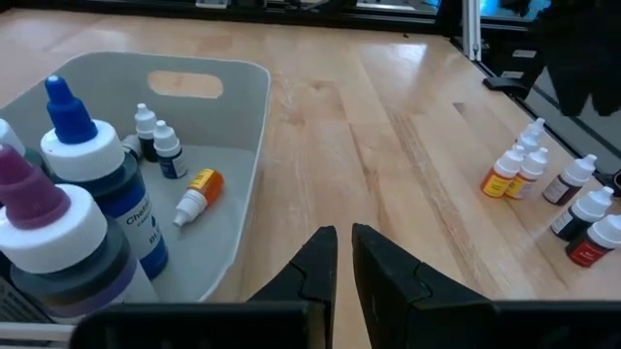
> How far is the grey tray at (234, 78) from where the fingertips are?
18.0cm
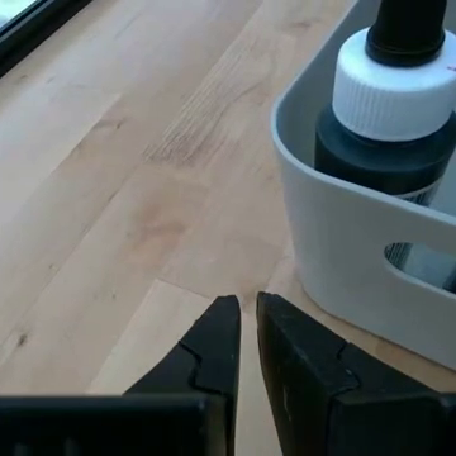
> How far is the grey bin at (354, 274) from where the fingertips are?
3.6cm
